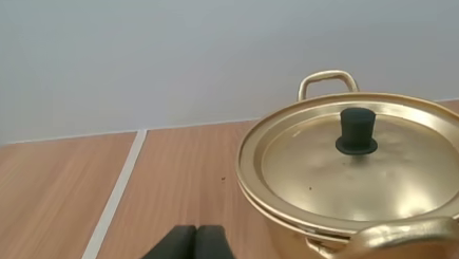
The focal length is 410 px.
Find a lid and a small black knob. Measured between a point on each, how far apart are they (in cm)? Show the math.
Lid: at (336, 163), depth ≈ 26.4 cm
Small black knob: at (357, 121), depth ≈ 26.1 cm
Difference across the image ≈ 3.0 cm
Depth difference = 26.4 - 26.1 = 0.3 cm
Distance = √(difference across the image² + depth difference²) = √(3.0² + 0.3²) = 3.0 cm
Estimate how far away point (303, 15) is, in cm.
43.3
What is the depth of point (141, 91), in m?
0.480
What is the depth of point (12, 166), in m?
0.467
